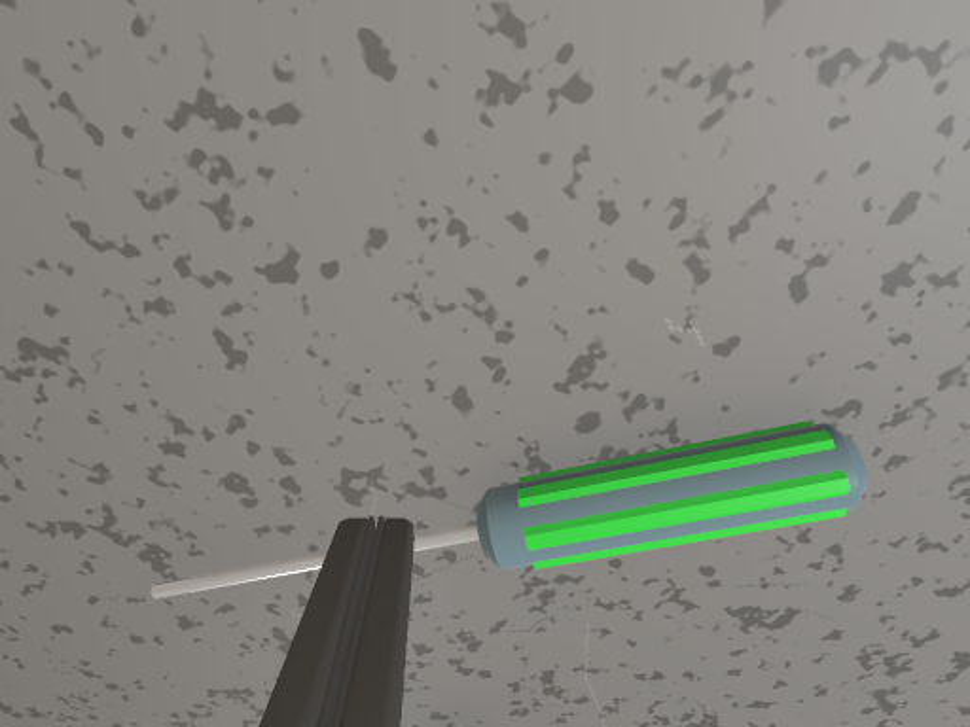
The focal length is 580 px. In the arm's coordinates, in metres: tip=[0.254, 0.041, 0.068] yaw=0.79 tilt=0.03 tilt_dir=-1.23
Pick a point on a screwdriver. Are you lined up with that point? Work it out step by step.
Screwdriver: pixel (637, 504)
Going straight down, the gripper lands at: (404, 415)
Error right in the image ≈ 0.047 m
Error up in the image ≈ -0.009 m
Image right, in the arm's axes = (cos(yaw), sin(yaw)) = (cos(0.79), sin(0.79)) = (0.704, 0.710)
Image up, in the arm's axes = (-sin(yaw), cos(yaw)) = (-0.710, 0.704)
Move = error right × image right + error up × image up = 0.047 × (0.704, 0.710) + (-0.009) × (-0.710, 0.704) = (0.039, 0.027) m
New position = tip + move = (0.254, 0.041) + (0.039, 0.027) = (0.293, 0.068) m
Length of the move = √(0.039² + 0.027²) = 0.047 m
Lined up (within 0.02 m)? 0.047 ≥ 0.02, so no
